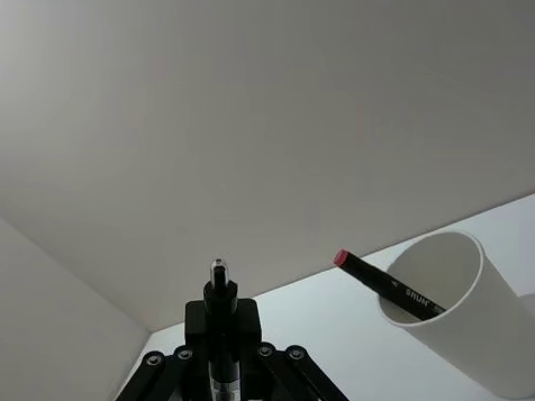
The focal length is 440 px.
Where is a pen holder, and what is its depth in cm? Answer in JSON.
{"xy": [465, 316], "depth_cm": 29.2}
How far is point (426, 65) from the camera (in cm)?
41.9
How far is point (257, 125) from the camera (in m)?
0.544
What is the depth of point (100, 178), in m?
0.736
